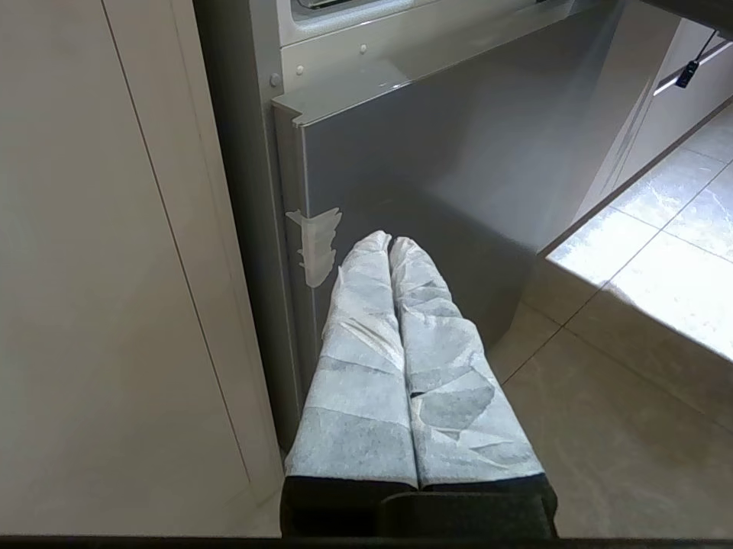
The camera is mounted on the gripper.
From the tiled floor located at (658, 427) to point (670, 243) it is 0.69 m.
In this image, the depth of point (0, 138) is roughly 0.32 m.
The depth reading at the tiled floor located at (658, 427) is 1.12 m.
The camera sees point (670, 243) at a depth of 1.57 m.
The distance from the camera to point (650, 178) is 1.82 m.
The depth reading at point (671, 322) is 1.34 m.
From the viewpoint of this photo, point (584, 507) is 0.99 m away.
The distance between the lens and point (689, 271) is 1.48 m.
